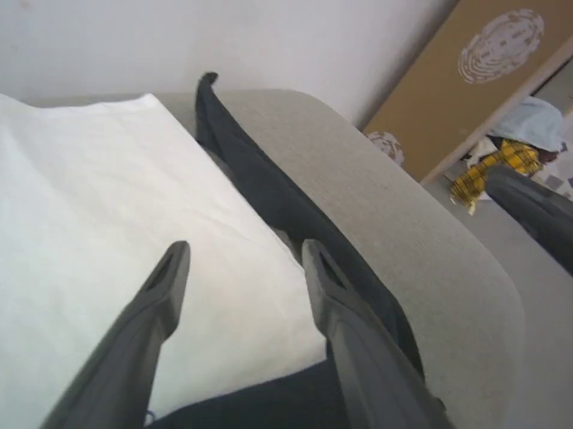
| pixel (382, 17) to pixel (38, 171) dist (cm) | 75.2 |
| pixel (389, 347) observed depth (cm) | 6.6 |
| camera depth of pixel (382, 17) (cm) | 67.3 |
